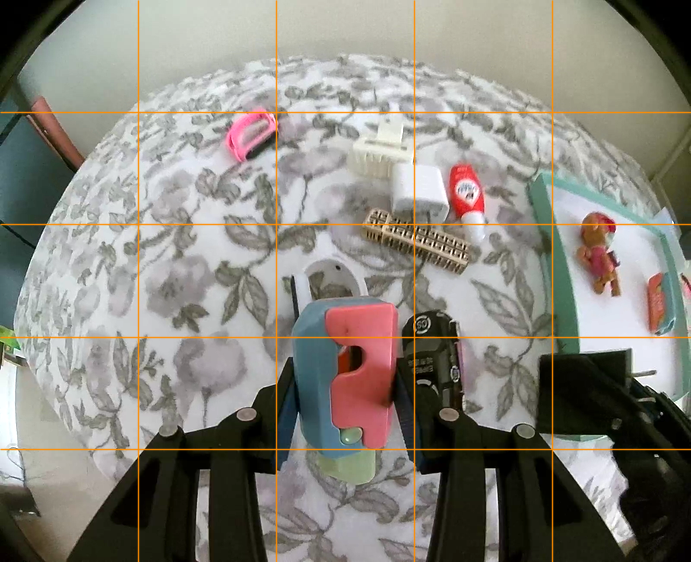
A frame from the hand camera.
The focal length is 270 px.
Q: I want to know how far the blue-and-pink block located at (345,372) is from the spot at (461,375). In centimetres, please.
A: ~8.0 cm
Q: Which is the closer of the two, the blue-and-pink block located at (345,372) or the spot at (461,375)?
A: The blue-and-pink block located at (345,372)
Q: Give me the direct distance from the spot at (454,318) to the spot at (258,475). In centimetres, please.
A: ~17.3 cm
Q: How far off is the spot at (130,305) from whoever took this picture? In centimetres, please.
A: ~19.1 cm
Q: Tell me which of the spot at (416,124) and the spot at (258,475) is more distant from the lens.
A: The spot at (416,124)
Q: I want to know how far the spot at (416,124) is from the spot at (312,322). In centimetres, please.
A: ~26.2 cm
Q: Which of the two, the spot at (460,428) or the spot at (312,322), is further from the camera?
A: The spot at (312,322)
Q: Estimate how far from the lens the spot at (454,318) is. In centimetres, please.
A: ~17.2 cm
